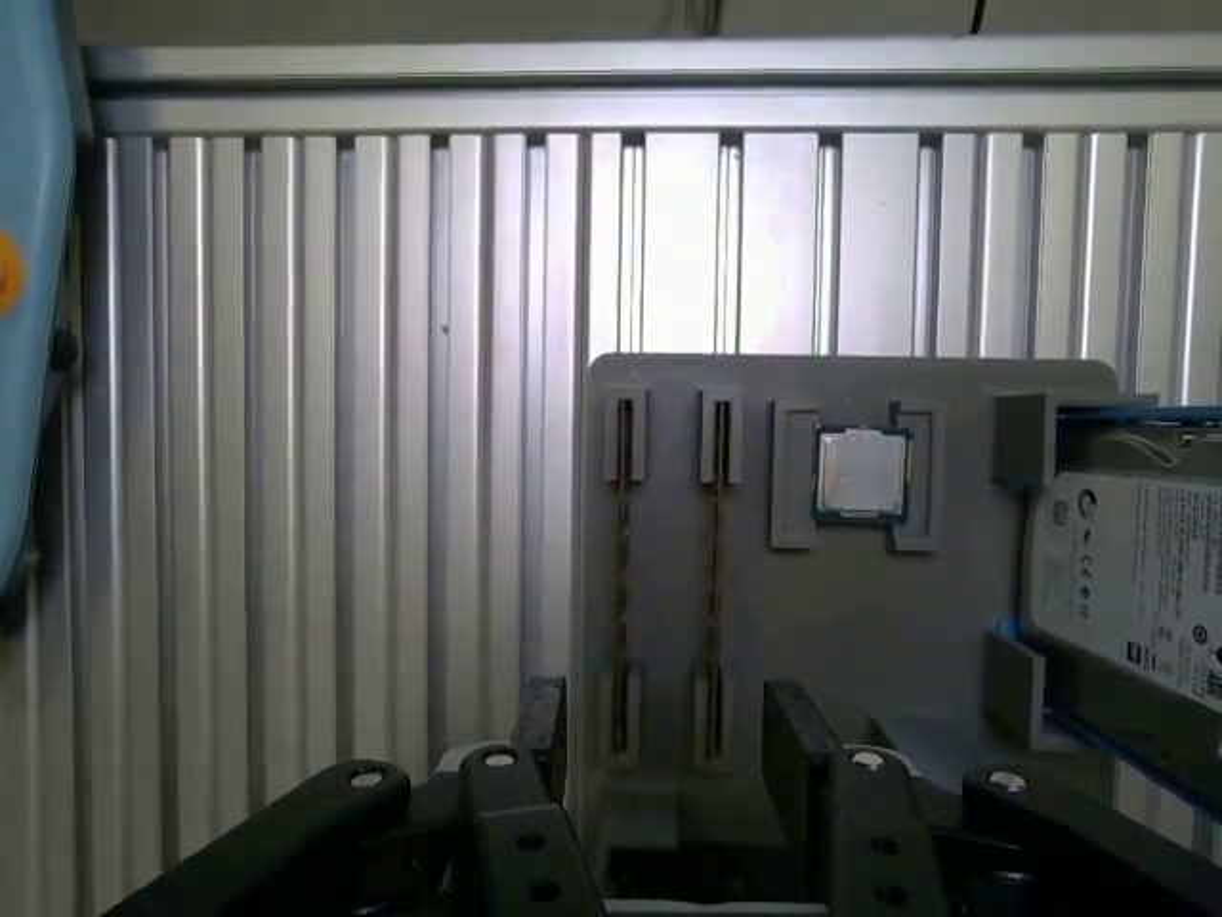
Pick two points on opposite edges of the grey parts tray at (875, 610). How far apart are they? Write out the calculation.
Real size ≈ 17.1 cm
Edges: (579, 601), (1012, 609)
Size in pixels = √((1012 - 579)² + (609 - 601)²) = 433 px
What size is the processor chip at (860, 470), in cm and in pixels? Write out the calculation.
Real size ≈ 3.6 cm
Edges: (859, 522), (862, 429)
Size in pixels = √((862 - 859)² + (522 - 429)²) = 93 px
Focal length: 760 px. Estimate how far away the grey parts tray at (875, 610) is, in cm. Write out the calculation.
Depth = focal length × real size / size in pixels = 760 × 17.1 / 433 = 30.0 cm
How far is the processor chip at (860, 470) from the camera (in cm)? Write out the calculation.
Depth = focal length × real size / size in pixels = 760 × 3.6 / 93 = 29.4 cm
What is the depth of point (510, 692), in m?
0.31
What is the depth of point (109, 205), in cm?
31.6
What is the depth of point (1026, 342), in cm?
29.7
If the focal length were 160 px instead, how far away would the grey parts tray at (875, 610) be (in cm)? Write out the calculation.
Depth = focal length × real size / size in pixels = 160 × 17.1 / 433 = 6.3 cm
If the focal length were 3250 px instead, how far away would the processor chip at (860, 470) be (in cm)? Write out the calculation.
Depth = focal length × real size / size in pixels = 3250 × 3.6 / 93 = 125.8 cm
